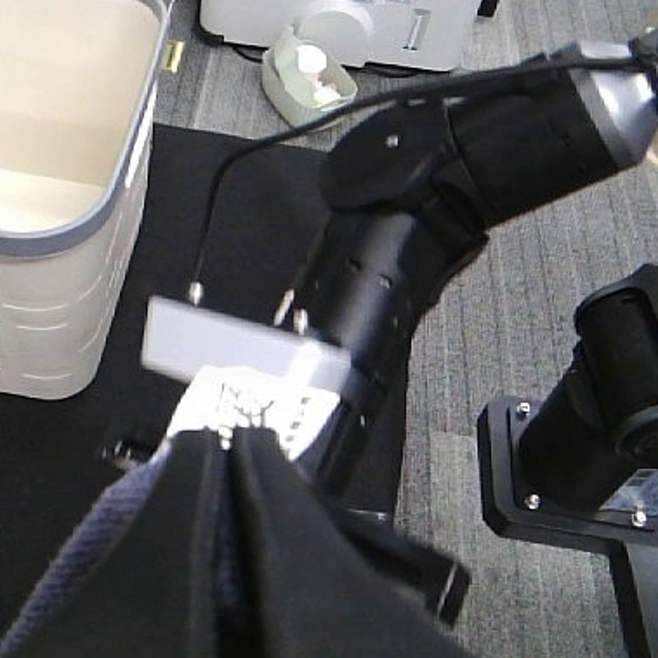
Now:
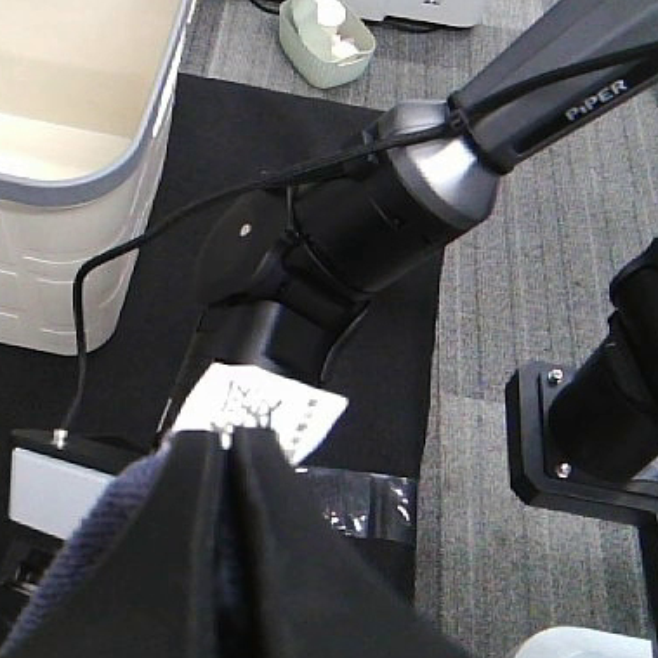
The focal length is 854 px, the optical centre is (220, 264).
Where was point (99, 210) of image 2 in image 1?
[74, 259]
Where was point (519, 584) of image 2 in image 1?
[513, 621]
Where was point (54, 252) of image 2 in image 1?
[33, 300]
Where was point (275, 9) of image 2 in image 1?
[258, 57]
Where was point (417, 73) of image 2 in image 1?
hidden
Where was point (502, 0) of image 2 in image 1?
[480, 44]
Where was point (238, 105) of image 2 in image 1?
[215, 153]
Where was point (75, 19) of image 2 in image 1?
[54, 77]
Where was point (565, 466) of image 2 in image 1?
[534, 497]
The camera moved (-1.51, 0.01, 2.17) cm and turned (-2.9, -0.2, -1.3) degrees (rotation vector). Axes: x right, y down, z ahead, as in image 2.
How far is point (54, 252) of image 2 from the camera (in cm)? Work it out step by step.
In image 1: (33, 300)
Lens distortion: small
Corrected for the turn = (33, 300) rotated by (2.9, 0.2, 1.3) degrees = (36, 253)
Disparity in x = 36 - 54 = -18 px
Pixels from centre = 36 - 220 = -184 px
Depth = (focal length * move right - pixels from centre * move ahead) / disparity = (854 * (-1.51) - (-184) * 2.17) / (-18) = (-1289.54 - (-399.28)) / (-18) = -890.26 / (-18) = 49.5 cm
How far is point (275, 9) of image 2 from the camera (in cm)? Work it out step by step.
In image 1: (258, 57)
Lens distortion: small
Corrected for the turn = (258, 57) rotated by (2.9, 0.2, 1.3) degrees = (267, 12)
Disparity in x = 267 - 275 = -8 px, too small to triangulate
Depth by eye ~ 195.8 cm
